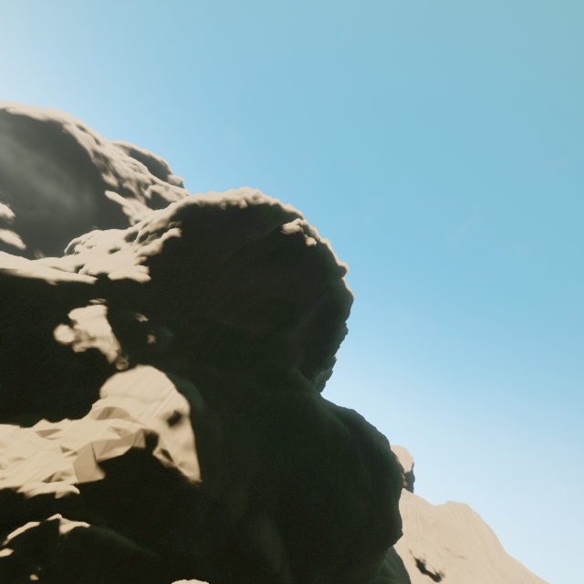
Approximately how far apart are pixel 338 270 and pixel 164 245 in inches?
948

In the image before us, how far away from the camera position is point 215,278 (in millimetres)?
33562

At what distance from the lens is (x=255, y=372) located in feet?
119

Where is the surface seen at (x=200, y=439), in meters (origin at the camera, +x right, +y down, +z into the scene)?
(-7.35, 11.80, 23.39)

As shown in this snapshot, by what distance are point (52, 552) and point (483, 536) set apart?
300ft

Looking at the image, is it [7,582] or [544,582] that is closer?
[7,582]

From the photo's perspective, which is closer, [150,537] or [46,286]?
[150,537]

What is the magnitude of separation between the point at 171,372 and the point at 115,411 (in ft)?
20.9

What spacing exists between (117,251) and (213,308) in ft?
42.7

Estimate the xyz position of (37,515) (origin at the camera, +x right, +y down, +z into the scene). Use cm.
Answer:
(-1378, 1209, 1583)

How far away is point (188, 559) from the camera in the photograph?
20938 mm

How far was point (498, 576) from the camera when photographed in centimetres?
6259

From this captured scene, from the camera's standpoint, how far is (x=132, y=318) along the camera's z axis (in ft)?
84.4

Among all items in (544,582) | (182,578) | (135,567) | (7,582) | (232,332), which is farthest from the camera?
(544,582)

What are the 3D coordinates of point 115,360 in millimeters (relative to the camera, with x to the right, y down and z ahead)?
(-14031, 5474, 23203)

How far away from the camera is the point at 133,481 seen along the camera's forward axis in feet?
63.8

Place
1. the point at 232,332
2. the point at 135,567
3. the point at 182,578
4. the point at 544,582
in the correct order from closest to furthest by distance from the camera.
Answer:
the point at 135,567, the point at 182,578, the point at 232,332, the point at 544,582

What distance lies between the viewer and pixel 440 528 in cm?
7225

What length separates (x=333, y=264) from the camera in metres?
42.4

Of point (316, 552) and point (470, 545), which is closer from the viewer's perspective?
point (316, 552)

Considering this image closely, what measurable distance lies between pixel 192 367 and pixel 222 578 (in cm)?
1660

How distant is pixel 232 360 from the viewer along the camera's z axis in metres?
34.5

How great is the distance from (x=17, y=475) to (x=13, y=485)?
566 mm
